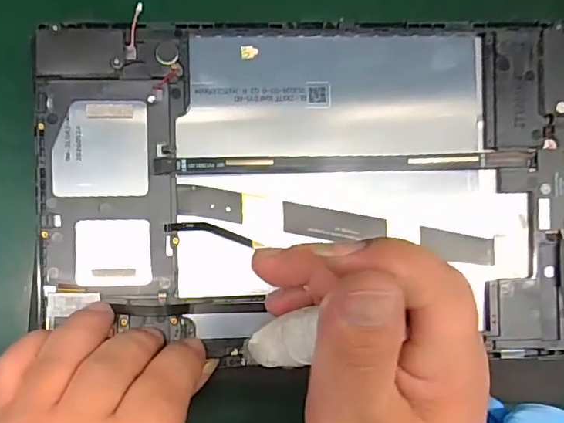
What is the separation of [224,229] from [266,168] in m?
0.03

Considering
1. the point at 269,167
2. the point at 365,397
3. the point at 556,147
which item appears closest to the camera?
the point at 365,397

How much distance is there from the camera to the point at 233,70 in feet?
0.78

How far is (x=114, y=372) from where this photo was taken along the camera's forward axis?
172 millimetres

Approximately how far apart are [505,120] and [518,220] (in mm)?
45

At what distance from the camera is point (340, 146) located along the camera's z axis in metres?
0.24

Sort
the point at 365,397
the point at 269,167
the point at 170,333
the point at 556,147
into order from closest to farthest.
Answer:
1. the point at 365,397
2. the point at 170,333
3. the point at 269,167
4. the point at 556,147

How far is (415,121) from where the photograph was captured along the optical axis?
9.84 inches

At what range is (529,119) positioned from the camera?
0.26m

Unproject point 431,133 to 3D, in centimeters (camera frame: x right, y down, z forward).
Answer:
(6.5, -3.3, 25.0)

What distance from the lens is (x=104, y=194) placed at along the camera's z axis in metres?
0.22

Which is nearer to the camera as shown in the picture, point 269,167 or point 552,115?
point 269,167

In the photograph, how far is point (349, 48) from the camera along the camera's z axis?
9.79 inches

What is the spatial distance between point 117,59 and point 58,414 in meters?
0.15

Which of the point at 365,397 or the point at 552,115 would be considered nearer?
the point at 365,397

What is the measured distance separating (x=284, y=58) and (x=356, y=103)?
38 millimetres

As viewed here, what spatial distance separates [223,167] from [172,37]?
0.06 meters

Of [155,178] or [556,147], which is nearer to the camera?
[155,178]

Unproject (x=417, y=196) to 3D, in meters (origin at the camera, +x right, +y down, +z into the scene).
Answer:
(0.058, -0.005, 0.243)

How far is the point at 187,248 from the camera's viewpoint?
224mm

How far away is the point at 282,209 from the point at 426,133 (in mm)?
74

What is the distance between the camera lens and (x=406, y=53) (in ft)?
0.83

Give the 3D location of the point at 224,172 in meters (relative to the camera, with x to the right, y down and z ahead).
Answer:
(-0.027, -0.016, 0.228)
